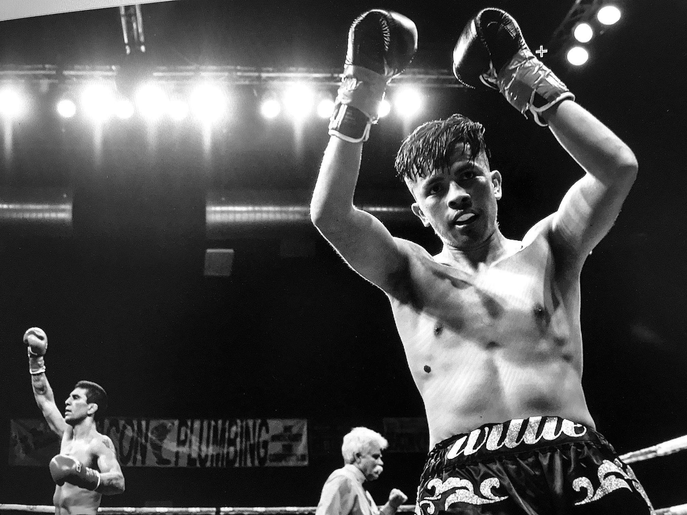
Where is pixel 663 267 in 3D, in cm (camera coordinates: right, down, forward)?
(212, 7, 413)

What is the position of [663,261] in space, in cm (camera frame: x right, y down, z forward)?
(212, 2, 412)

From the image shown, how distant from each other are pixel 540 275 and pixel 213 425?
4.37 m

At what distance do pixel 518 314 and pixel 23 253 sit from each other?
191 inches

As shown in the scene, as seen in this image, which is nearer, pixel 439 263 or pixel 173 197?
pixel 439 263

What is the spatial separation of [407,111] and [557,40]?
101cm

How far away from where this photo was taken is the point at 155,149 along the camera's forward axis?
4480 mm

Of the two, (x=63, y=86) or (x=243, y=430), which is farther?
(x=243, y=430)

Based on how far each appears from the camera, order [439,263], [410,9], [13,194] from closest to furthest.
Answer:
[439,263] → [410,9] → [13,194]

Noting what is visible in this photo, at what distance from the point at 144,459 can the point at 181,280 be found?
4.74 feet

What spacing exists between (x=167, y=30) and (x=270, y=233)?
5.72ft

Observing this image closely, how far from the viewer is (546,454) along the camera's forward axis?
1005 millimetres

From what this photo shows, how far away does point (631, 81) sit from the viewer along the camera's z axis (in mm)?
3193

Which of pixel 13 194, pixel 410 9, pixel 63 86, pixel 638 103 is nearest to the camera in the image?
pixel 410 9

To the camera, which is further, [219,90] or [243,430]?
[243,430]

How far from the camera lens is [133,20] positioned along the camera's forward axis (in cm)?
331

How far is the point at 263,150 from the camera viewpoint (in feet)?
14.9

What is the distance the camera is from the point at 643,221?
12.9 feet

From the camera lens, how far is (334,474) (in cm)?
308

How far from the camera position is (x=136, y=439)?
4.94m

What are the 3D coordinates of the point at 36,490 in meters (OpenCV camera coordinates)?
(-2.56, 1.94, 5.18)

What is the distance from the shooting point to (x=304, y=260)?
532 centimetres

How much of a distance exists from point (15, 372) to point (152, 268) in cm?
149
